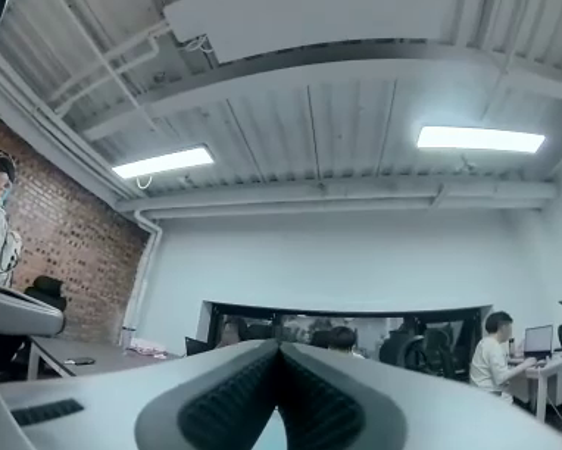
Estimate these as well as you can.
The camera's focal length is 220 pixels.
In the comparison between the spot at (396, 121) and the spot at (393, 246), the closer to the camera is the spot at (396, 121).
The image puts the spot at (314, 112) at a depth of 1.81 metres.
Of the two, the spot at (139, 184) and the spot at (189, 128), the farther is the spot at (139, 184).
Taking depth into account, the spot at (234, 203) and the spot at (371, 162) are 1.54 metres apart.
